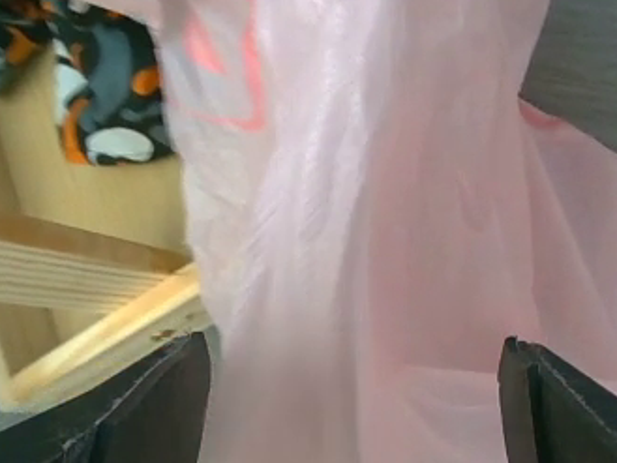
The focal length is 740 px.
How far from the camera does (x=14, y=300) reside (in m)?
0.348

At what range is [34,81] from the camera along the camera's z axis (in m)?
0.531

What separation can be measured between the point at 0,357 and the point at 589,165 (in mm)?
338

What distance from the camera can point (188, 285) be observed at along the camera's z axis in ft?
1.252

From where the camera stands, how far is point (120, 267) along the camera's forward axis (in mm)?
360

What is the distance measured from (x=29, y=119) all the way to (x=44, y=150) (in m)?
0.030

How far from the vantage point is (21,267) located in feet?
1.063

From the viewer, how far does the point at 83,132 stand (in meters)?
0.452

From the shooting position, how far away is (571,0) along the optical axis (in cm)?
36.8

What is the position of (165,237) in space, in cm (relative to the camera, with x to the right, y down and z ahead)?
(-8.6, 0.4, 45.5)

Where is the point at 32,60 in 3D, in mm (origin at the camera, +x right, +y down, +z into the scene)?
(-192, -119, 535)

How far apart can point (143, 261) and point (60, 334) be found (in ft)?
0.455

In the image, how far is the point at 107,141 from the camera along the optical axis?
44.7cm

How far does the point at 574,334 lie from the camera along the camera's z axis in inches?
11.43

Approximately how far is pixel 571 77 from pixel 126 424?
12.54 inches

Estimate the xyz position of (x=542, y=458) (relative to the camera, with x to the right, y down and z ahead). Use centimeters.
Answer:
(4.0, 3.8, 12.0)
